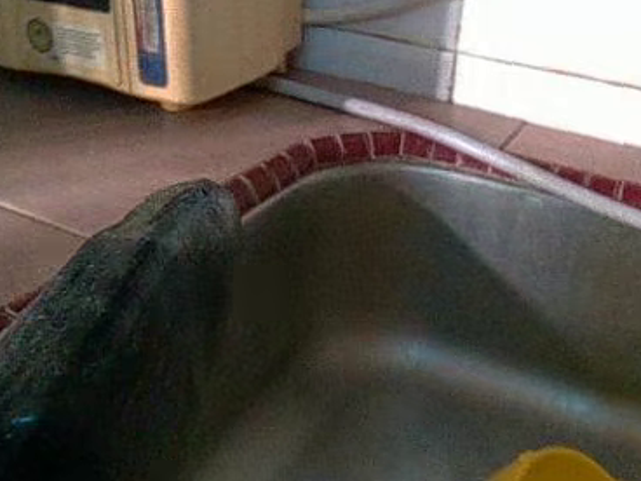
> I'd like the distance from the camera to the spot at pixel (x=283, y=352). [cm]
around 41.5 cm
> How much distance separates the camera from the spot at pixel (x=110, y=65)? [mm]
around 394 mm
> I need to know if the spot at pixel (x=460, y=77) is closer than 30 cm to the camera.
no
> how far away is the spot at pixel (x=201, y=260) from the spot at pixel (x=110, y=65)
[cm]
around 33.9 cm
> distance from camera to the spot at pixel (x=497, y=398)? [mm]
around 427 mm
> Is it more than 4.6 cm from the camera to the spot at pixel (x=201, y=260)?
yes
